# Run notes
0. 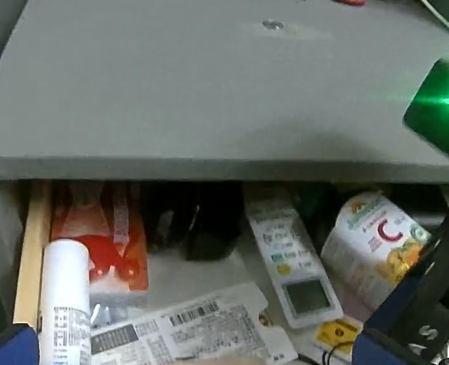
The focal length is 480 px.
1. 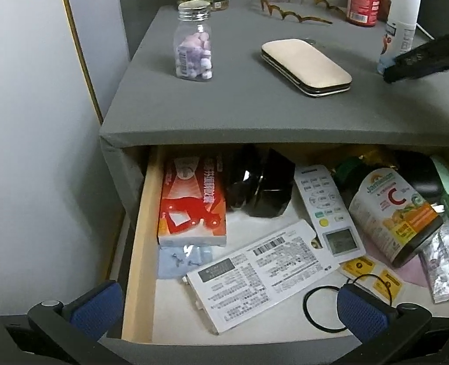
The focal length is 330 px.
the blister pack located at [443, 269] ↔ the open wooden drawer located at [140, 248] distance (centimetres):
37
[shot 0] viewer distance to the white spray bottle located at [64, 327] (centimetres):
30
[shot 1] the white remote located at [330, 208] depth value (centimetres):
40
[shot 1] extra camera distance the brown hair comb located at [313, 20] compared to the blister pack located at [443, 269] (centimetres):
21
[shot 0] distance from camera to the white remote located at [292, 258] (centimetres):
40
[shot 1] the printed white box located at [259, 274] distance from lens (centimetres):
35
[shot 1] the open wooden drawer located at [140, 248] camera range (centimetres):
35
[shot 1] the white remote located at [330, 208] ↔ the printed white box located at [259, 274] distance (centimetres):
12
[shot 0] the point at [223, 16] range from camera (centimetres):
50
